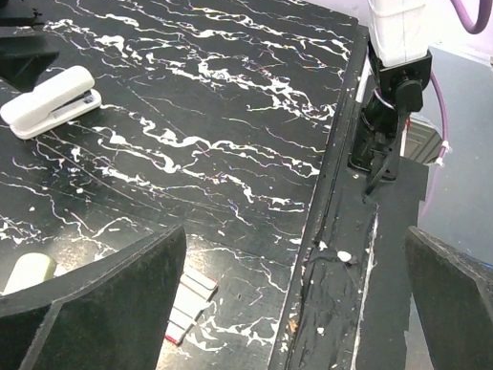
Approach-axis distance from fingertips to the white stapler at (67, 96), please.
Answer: 28.3cm
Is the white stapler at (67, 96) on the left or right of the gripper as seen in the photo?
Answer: Left
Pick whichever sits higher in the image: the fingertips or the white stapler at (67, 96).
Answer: The white stapler at (67, 96)
